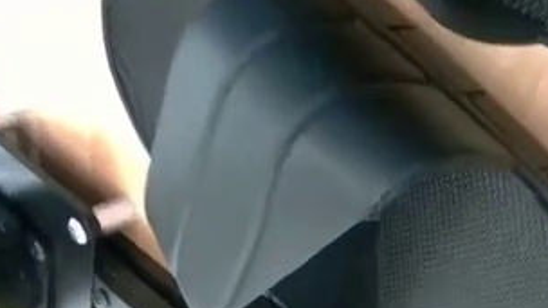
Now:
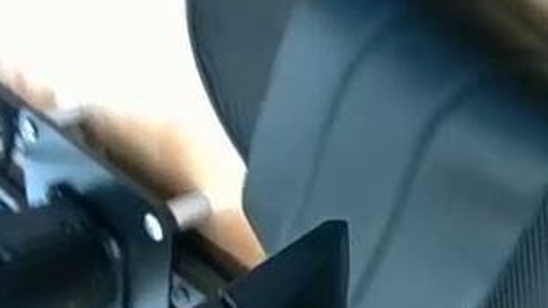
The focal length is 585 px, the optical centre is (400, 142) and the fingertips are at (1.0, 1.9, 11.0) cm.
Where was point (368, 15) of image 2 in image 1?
[247, 36]
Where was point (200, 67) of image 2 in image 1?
[117, 79]
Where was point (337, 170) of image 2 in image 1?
[214, 179]
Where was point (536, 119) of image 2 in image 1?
[380, 139]
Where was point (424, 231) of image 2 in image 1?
[288, 238]
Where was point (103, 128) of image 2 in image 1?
[38, 134]
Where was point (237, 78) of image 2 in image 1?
[149, 90]
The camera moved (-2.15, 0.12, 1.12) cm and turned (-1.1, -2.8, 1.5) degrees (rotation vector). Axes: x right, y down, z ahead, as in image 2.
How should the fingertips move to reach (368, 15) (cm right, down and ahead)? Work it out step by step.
In image 1: (247, 36)
Lens distortion: small
With the camera's turn undone = (247, 36) rotated by (1.1, 2.8, -1.5) degrees = (274, 29)
Parallax in x = 274 - 368 = -94 px
Pixels from centre = 274 - 400 = -126 px
Depth = (focal length * move right - pixels from centre * move ahead) / parallax = (585 * (-2.15) - (-126) * 1.12) / (-94) = (-1257.75 - (-141.12)) / (-94) = -1116.63 / (-94) = 11.9 cm
Right of the camera = (x - centre x) * depth / focal length = (368 - 400) * 11.9 / 585 = -0.7 cm
Down from the camera = (y - centre y) * depth / focal length = (15 - 142) * 11.9 / 585 = -2.6 cm
From the fingertips = (right, down, depth) - fingertips = (-0.7, -2.6, 11.9) - (1.0, 1.9, 11.0) = (-1.7, -4.5, 0.9) cm
Is that point where the fingertips would close? no
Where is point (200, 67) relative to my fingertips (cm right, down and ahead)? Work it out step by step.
In image 1: (117, 79)
Lens distortion: small
With the camera's turn undone = (117, 79) rotated by (1.1, 2.8, -1.5) degrees = (149, 76)
Parallax in x = 149 - 200 = -51 px
Pixels from centre = 149 - 400 = -251 px
Depth = (focal length * move right - pixels from centre * move ahead) / parallax = (585 * (-2.15) - (-251) * 1.12) / (-51) = (-1257.75 - (-281.12)) / (-51) = -976.63 / (-51) = 19.1 cm
Right of the camera = (x - centre x) * depth / focal length = (200 - 400) * 19.1 / 585 = -6.5 cm
Down from the camera = (y - centre y) * depth / focal length = (67 - 142) * 19.1 / 585 = -2.4 cm
From the fingertips = (right, down, depth) - fingertips = (-6.5, -2.4, 19.1) - (1.0, 1.9, 11.0) = (-7.5, -4.3, 8.1) cm
Is that point where the fingertips would close? no
